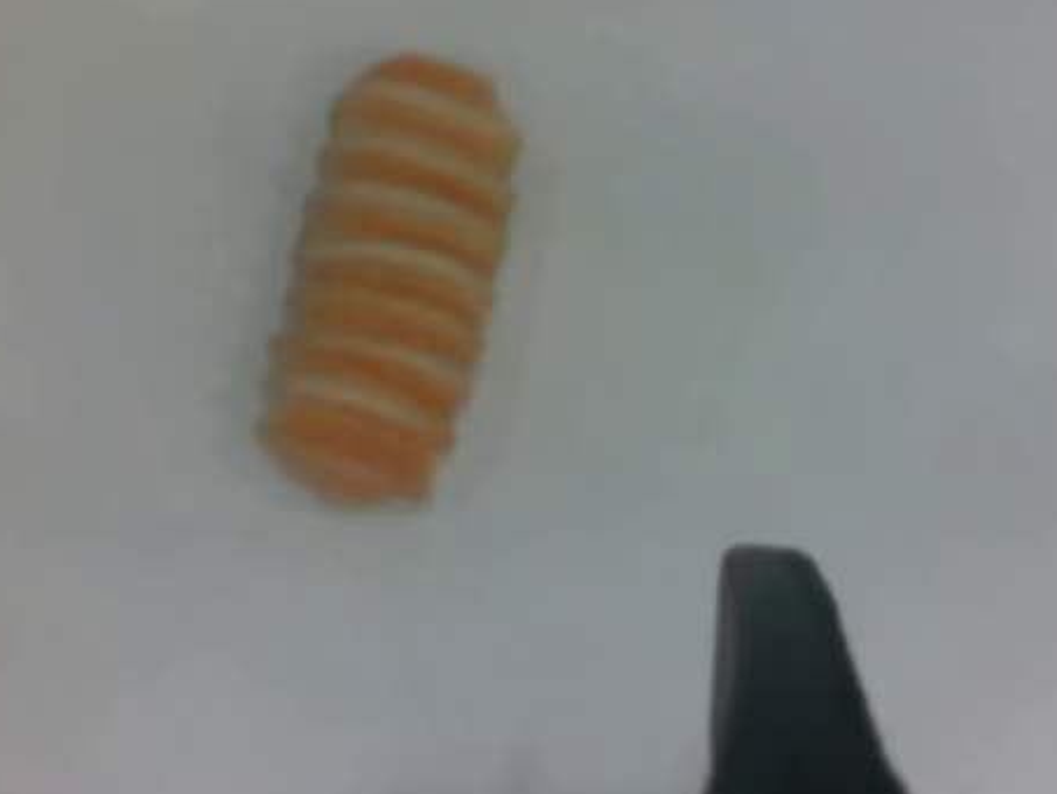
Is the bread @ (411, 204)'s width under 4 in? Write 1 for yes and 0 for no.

1

